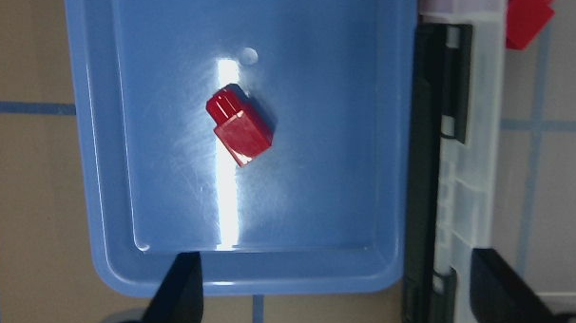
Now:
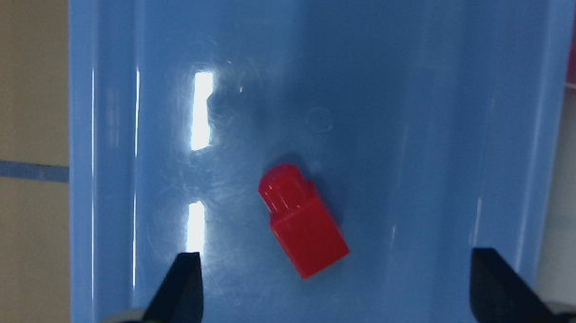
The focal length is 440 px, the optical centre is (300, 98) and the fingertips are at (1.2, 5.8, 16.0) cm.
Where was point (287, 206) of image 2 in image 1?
[227, 116]
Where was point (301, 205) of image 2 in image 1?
[235, 114]
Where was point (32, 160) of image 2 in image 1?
[54, 100]
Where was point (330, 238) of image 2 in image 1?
[257, 137]
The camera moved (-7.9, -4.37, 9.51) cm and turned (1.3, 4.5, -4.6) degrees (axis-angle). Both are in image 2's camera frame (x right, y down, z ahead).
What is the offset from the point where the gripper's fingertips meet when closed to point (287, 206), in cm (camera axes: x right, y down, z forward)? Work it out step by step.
Same point in image 1: (227, 116)
Lens distortion: small
Corrected for the turn = (227, 116) rotated by (-1.3, -4.5, 4.6) degrees = (189, 119)
Parallax in x = 189 - 287 = -98 px
Pixels from centre = 189 - 300 = -111 px
Depth = (focal length * move right - pixels from centre * move ahead) / parallax = (440 * (-7.9) - (-111) * 9.51) / (-98) = (-3476 - (-1055.61)) / (-98) = -2420.39 / (-98) = 24.7 cm
Right of the camera = (x - centre x) * depth / focal length = (287 - 300) * 24.7 / 440 = -0.7 cm
Down from the camera = (y - centre y) * depth / focal length = (206 - 98) * 24.7 / 440 = 6.1 cm
Offset = (right, down, depth) - fingertips = (-0.7, 6.1, 24.7) - (1.2, 5.8, 16.0) = (-1.9, 0.3, 8.7) cm
Would the fingertips close on that exact spot? no
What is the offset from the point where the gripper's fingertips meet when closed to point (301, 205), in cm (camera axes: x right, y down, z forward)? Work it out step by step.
Same point in image 1: (235, 114)
Lens distortion: small
Corrected for the turn = (235, 114) rotated by (-1.3, -4.5, 4.6) degrees = (198, 118)
Parallax in x = 198 - 301 = -103 px
Pixels from centre = 198 - 300 = -102 px
Depth = (focal length * move right - pixels from centre * move ahead) / parallax = (440 * (-7.9) - (-102) * 9.51) / (-103) = (-3476 - (-970.02)) / (-103) = -2505.98 / (-103) = 24.3 cm
Right of the camera = (x - centre x) * depth / focal length = (301 - 300) * 24.3 / 440 = 0.1 cm
Down from the camera = (y - centre y) * depth / focal length = (205 - 98) * 24.3 / 440 = 5.9 cm
Offset = (right, down, depth) - fingertips = (0.1, 5.9, 24.3) - (1.2, 5.8, 16.0) = (-1.1, 0.1, 8.3) cm
Would the fingertips close on that exact spot? no
